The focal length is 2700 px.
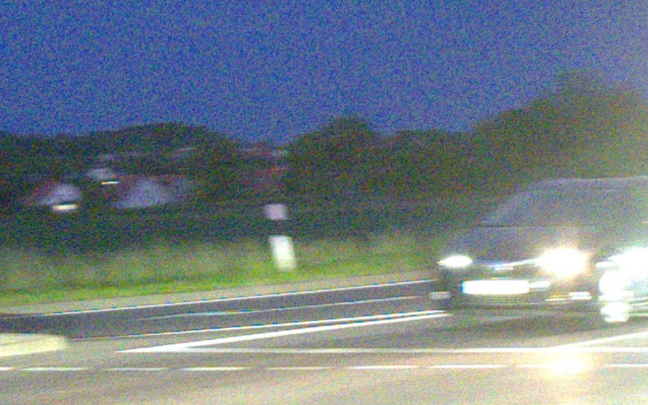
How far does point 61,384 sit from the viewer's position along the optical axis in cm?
2059

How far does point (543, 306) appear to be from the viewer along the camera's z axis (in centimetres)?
2586

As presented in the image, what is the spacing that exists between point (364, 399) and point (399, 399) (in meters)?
0.24

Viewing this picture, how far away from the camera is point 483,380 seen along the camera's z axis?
1982cm

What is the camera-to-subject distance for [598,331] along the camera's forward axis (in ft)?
85.4

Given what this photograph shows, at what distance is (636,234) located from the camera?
26.1 m

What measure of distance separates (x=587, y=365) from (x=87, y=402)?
429 cm

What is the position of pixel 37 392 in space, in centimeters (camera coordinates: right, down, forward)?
(-212, 140, 1988)

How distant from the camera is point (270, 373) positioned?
69.5ft

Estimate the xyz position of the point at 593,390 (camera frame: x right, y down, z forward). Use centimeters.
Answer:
(188, 130, 1883)

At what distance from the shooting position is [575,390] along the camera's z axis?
1889cm

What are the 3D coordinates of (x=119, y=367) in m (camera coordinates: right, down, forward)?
(-1.70, 1.36, 22.39)

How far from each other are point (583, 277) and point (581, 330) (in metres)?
0.62

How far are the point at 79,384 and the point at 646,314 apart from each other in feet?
25.5

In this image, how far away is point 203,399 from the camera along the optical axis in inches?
746

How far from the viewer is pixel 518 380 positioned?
19734mm
